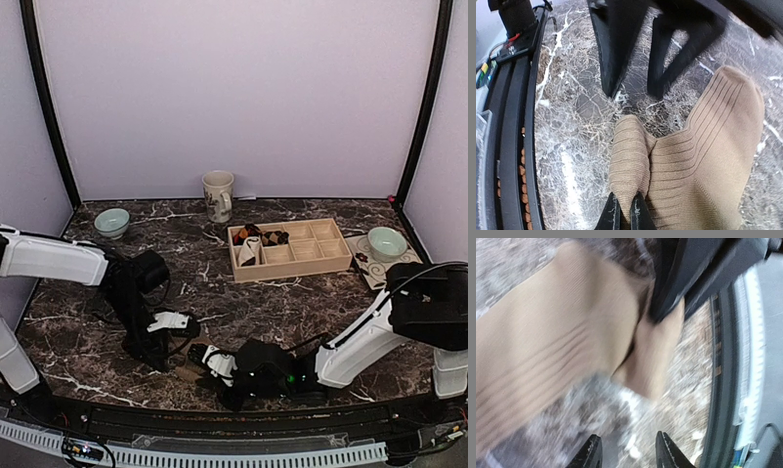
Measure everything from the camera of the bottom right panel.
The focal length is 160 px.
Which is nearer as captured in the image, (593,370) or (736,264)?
(736,264)

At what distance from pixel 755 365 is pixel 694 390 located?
0.117 m

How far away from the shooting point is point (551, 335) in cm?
9.5

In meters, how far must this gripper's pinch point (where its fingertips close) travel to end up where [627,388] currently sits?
0.034

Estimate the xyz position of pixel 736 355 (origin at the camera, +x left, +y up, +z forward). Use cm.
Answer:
(-12.4, -0.2, 15.7)

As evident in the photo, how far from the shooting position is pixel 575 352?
3.96 inches

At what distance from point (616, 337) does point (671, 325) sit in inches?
1.46

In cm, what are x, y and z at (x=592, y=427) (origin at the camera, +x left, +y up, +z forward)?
(2.3, -5.1, 10.6)

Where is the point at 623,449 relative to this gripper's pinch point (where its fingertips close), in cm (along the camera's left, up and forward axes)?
(0.4, -2.1, 2.2)

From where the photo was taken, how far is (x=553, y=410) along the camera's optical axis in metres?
0.096

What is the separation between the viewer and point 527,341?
3.53 inches

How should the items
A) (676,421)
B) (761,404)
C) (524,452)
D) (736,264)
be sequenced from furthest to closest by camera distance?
(761,404) → (676,421) → (524,452) → (736,264)

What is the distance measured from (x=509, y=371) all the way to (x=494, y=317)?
3.6 centimetres

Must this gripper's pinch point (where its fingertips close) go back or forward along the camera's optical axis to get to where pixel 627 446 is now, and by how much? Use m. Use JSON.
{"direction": "forward", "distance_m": 0.023}

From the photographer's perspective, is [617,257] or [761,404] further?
[761,404]

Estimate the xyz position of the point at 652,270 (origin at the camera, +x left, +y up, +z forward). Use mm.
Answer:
(-21, 65, 117)

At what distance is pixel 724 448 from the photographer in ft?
0.534

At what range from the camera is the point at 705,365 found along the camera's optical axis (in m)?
0.138

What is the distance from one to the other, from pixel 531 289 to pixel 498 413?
8.6 cm

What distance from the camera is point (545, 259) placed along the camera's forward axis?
9.0 cm

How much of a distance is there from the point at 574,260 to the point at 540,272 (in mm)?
25

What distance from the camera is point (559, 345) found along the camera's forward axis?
0.318 ft

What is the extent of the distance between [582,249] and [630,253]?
0.037 meters

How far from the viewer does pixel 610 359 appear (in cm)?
10.8

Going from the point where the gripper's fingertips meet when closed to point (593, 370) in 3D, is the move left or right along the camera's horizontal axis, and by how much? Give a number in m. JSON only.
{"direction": "left", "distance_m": 0.023}

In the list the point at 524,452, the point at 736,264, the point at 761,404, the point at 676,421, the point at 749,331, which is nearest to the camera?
the point at 736,264

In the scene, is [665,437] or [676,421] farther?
[676,421]
